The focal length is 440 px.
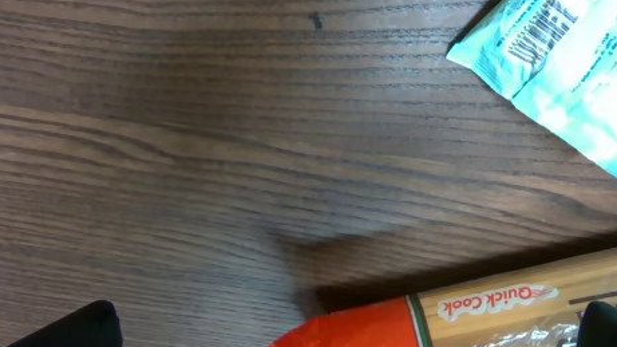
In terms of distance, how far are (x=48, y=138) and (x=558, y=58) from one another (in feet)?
0.725

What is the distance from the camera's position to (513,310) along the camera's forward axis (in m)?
0.178

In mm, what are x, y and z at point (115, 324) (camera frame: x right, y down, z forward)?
(-41, 32, 96)

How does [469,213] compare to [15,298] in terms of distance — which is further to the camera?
[15,298]

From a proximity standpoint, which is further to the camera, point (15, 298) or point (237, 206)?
point (15, 298)

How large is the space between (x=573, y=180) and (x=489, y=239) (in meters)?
0.048

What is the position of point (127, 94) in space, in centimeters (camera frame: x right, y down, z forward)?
(-8.0, -3.5, 19.9)

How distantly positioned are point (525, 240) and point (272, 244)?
4.91 inches

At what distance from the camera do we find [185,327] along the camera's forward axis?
9.36 inches

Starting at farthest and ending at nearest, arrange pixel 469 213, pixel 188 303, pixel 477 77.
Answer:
pixel 188 303 > pixel 469 213 > pixel 477 77

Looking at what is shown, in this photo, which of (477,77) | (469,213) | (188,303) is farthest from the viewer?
(188,303)

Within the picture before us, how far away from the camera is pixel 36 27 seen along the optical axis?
19.3cm

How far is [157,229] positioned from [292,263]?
6.8 centimetres

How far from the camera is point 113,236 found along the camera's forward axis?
223 millimetres

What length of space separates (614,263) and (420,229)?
0.283ft

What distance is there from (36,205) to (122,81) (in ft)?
0.259

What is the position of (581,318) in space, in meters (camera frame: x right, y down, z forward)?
(0.052, 0.028, 0.079)

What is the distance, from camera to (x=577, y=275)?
0.596 ft

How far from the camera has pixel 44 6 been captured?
0.623 feet

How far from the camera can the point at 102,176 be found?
0.698ft

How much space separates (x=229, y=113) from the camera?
19.8 cm

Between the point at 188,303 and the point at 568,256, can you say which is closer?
the point at 568,256

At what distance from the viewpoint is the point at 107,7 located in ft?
0.616
